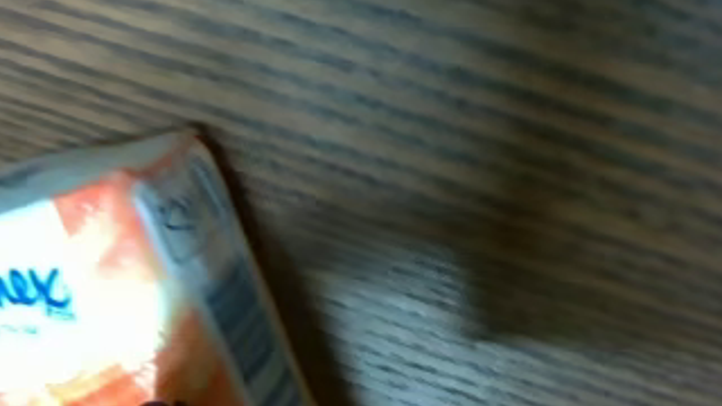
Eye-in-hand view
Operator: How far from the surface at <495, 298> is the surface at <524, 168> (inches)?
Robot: 0.8 inches
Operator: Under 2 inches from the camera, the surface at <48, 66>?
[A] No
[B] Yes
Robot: A
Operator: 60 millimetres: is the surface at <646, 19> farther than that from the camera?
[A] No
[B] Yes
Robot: B
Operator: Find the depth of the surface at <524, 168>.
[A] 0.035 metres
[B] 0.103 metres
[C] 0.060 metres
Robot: B
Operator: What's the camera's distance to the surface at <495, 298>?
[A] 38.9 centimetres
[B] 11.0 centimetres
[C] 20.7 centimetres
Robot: B
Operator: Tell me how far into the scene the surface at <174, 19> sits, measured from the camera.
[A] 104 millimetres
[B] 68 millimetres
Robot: A
